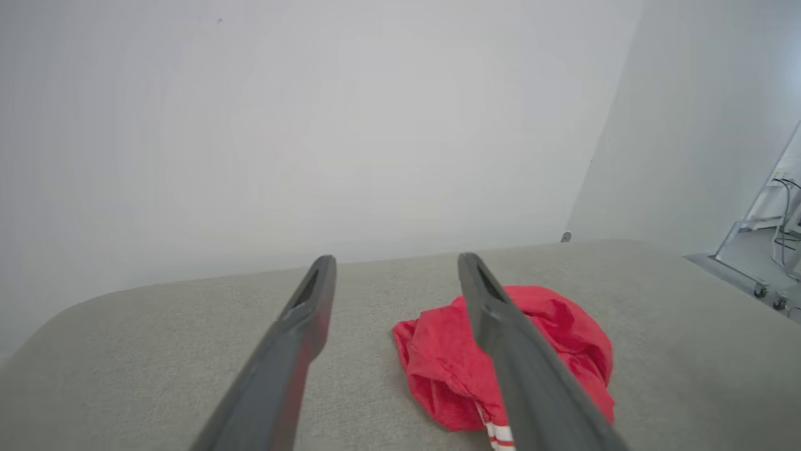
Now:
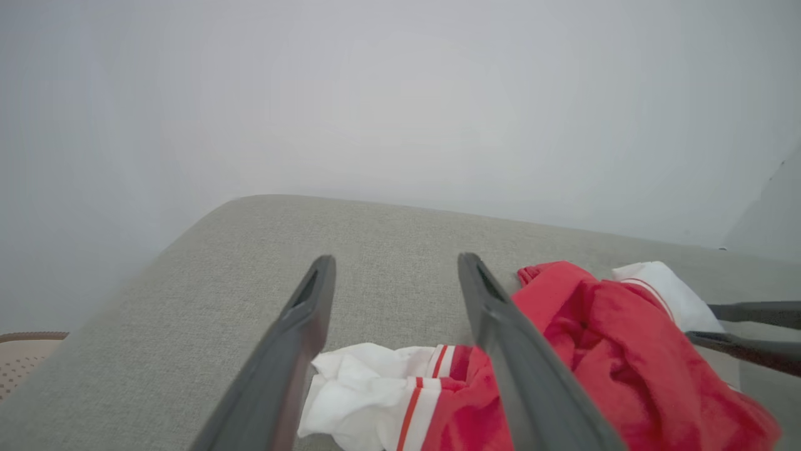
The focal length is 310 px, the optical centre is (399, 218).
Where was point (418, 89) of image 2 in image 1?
[267, 148]
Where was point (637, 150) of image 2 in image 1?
[483, 171]
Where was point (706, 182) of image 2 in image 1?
[541, 186]
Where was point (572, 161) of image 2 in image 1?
[432, 190]
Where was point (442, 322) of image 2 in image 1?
[318, 420]
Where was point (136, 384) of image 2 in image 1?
out of view
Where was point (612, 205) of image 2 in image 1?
[474, 220]
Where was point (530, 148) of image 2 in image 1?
[392, 186]
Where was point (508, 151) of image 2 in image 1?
[373, 193]
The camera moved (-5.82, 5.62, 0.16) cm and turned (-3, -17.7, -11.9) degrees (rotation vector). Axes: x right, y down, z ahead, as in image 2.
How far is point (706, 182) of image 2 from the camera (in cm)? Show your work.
Match in image 1: (541, 186)
Lens distortion: too large to triangulate
Estimated depth ≈ 59.5 cm
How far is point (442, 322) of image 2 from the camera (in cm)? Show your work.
Match in image 1: (318, 420)
Lens distortion: small
Without the rotation = (318, 420) rotated by (3, 17.7, 11.9) degrees = (381, 379)
Disparity in x = 381 - 442 = -61 px
Pixels from centre = 381 - 399 = -18 px
Depth = (focal length · move right - pixels from centre · move ahead) / disparity = (310 · (-5.82) - (-18) · 0.16) / (-61) = (-1804.2 - (-2.88)) / (-61) = -1801.32 / (-61) = 29.5 cm
